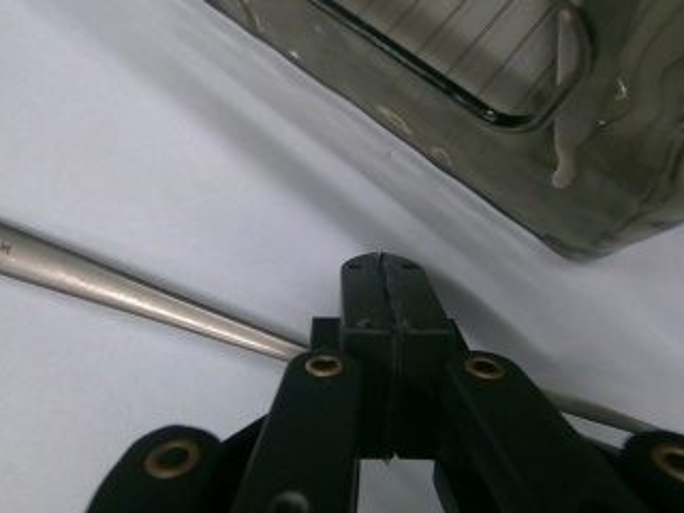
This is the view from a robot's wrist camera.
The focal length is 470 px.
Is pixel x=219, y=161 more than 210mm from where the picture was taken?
No.
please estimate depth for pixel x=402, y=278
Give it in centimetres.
It's about 8.7cm away.
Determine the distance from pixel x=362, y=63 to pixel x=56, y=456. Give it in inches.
roughly 4.4in
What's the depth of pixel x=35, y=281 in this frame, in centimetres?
Close to 11.2cm.
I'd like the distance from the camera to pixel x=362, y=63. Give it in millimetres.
104mm.
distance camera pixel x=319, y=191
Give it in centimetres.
Looks like 11.9cm.
